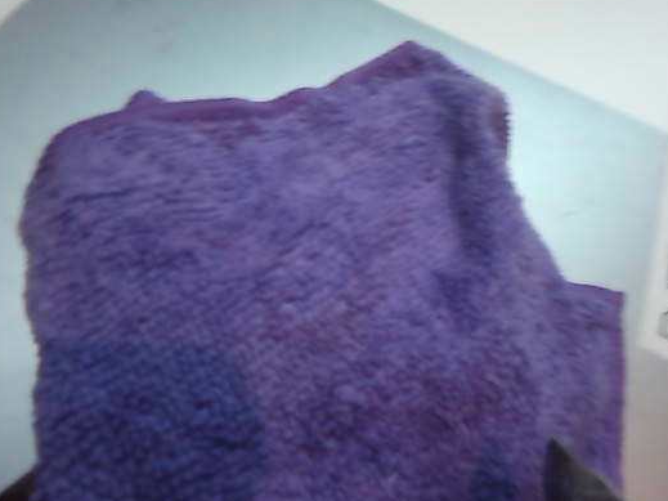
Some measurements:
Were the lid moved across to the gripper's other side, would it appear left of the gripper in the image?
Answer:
no
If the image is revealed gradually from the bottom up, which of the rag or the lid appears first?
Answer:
the rag
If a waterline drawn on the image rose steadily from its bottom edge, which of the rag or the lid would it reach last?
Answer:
the lid
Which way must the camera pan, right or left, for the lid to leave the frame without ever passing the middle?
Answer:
right
